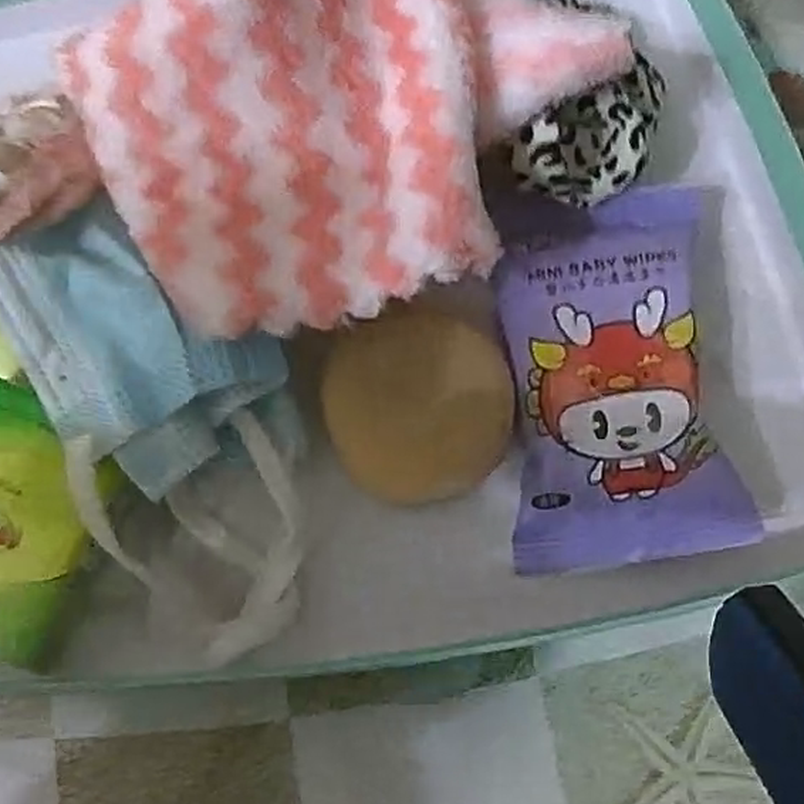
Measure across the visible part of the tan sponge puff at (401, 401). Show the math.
Actual span ≈ 5.0 cm
Endpoints: (320, 419), (510, 378)
Span in pixels = √((510 − 320)² + (419 − 378)²) = 194 px
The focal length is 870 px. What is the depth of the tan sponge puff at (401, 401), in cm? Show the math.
Depth = focal length × actual span / span in pixels = 870 × 5.0 / 194 = 22.4 cm
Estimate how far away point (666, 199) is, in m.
0.23
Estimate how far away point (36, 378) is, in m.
0.21
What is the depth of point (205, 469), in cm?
22.7
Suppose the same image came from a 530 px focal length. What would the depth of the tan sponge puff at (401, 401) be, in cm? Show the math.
Depth = focal length × actual span / span in pixels = 530 × 5.0 / 194 = 13.7 cm
